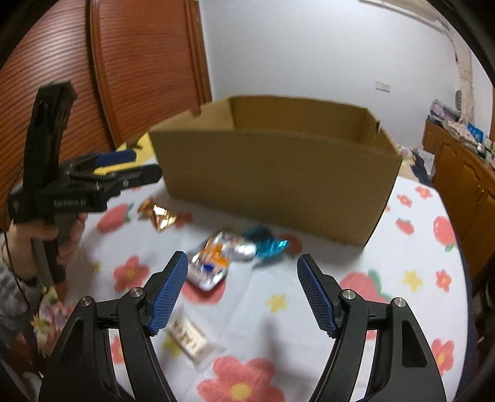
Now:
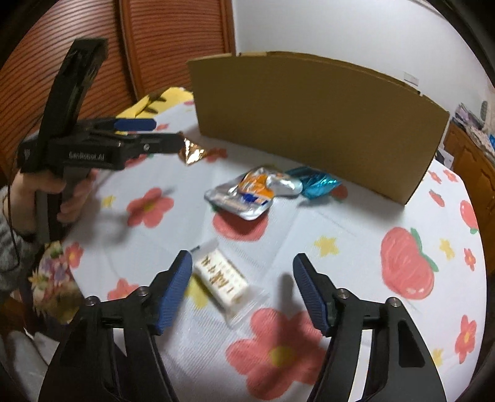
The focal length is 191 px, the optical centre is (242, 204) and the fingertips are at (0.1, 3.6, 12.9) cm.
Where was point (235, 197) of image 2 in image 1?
[197, 266]
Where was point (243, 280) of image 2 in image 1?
[203, 338]
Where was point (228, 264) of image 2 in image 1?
[192, 326]
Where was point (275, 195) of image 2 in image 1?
[231, 261]
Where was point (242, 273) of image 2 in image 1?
[202, 332]
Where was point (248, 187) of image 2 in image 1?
[206, 257]
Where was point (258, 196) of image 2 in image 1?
[215, 265]
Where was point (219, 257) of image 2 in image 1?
[185, 321]
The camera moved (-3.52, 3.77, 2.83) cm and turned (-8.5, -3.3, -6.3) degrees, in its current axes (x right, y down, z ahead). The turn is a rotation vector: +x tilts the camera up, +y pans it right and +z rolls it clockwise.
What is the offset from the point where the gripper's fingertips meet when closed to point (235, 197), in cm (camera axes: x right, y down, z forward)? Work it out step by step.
Match in image 1: (197, 266)
Lens distortion: too large to triangulate
Estimated depth ≈ 17.0 cm
Right of the camera = (x - centre x) × depth / focal length = (235 - 242) × 17.0 / 191 = -0.6 cm
Down from the camera = (y - centre y) × depth / focal length = (197 - 204) × 17.0 / 191 = -0.6 cm
Offset = (right, down, depth) - fingertips = (-0.6, -0.6, 17.0) - (0.1, 3.6, 12.9) = (-0.7, -4.2, 4.1) cm
If I closed now, would that point be between the fingertips? no
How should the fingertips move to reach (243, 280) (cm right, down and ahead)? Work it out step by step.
Match in image 1: (203, 338)
Lens distortion: too large to triangulate
Estimated depth ≈ 11.3 cm
Right of the camera ≈ 0.1 cm
Down from the camera ≈ 4.8 cm
Offset = (right, down, depth) - fingertips = (0.1, 4.8, 11.3) - (0.1, 3.6, 12.9) = (0.0, 1.2, -1.6) cm
If I closed now, would that point be between the fingertips? yes
